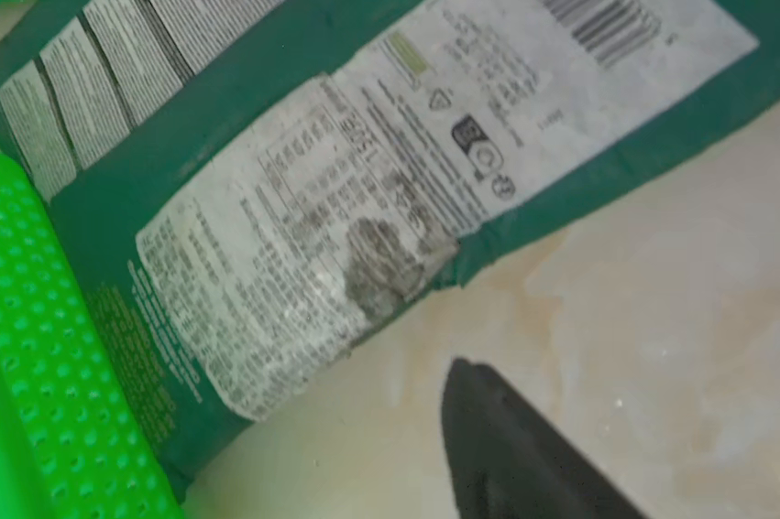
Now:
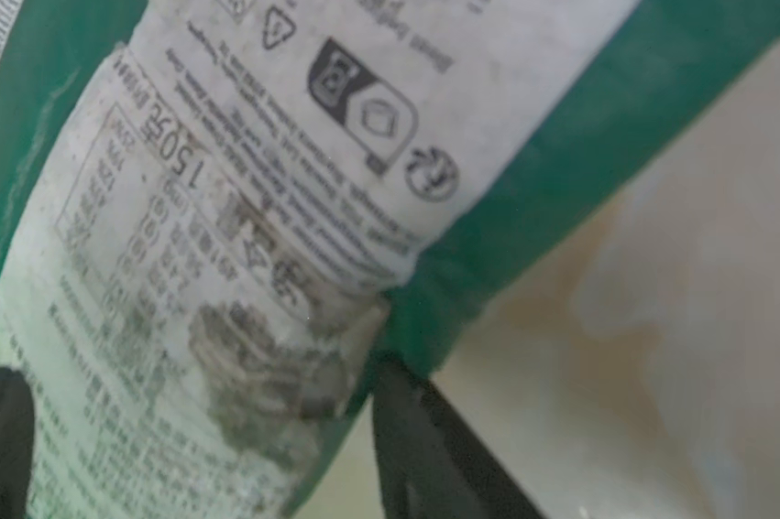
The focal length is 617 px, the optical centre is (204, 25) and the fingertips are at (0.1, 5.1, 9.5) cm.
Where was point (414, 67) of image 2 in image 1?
[507, 140]
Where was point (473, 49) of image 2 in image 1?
[535, 142]
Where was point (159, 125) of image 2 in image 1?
[353, 125]
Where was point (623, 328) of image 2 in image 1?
[545, 295]
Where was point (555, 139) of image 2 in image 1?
[551, 195]
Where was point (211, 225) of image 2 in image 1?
[377, 181]
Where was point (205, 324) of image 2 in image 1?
[360, 226]
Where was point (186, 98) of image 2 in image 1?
[372, 116]
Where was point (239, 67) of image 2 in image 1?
[410, 111]
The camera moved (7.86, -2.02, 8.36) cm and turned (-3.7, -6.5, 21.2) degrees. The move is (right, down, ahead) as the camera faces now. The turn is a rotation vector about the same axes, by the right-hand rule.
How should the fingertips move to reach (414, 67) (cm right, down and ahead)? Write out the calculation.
Match in image 1: (507, 140)
Lens distortion: small
Corrected for the turn = (507, 140) rotated by (3.7, 6.5, -21.2) degrees = (612, -31)
Disparity in x = 612 − 414 = 198 px
Pixels from centre = 612 − 204 = 408 px
Depth = (focal length × move right − pixels from centre × move ahead) ÷ disparity = (617 × 7.86 − 408 × 8.36) ÷ 198 = (4849.62 − 3410.88) ÷ 198 = 1438.74 ÷ 198 = 7.3 cm
Right of the camera = (x − centre x) × depth ÷ focal length = (414 − 204) × 7.3 ÷ 617 = 2.5 cm
Down from the camera = (y − centre y) × depth ÷ focal length = (67 − 25) × 7.3 ÷ 617 = 0.5 cm
From the fingertips = (right, down, depth) − fingertips = (2.5, 0.5, 7.3) − (0.1, 5.1, 9.5) = (2.4, -4.6, -2.2) cm
Between the fingers? no
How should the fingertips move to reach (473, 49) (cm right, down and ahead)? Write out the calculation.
Match in image 1: (535, 142)
Lens distortion: small
Corrected for the turn = (535, 142) rotated by (3.7, 6.5, -21.2) degrees = (643, -40)
Disparity in x = 643 − 473 = 170 px
Pixels from centre = 643 − 204 = 439 px
Depth = (focal length × move right − pixels from centre × move ahead) ÷ disparity = (617 × 7.86 − 439 × 8.36) ÷ 170 = (4849.62 − 3670.04) ÷ 170 = 1179.58 ÷ 170 = 6.9 cm
Right of the camera = (x − centre x) × depth ÷ focal length = (473 − 204) × 6.9 ÷ 617 = 3.0 cm
Down from the camera = (y − centre y) × depth ÷ focal length = (49 − 25) × 6.9 ÷ 617 = 0.3 cm
From the fingertips = (right, down, depth) − fingertips = (3.0, 0.3, 6.9) − (0.1, 5.1, 9.5) = (2.9, -4.8, -2.6) cm
Between the fingers? no
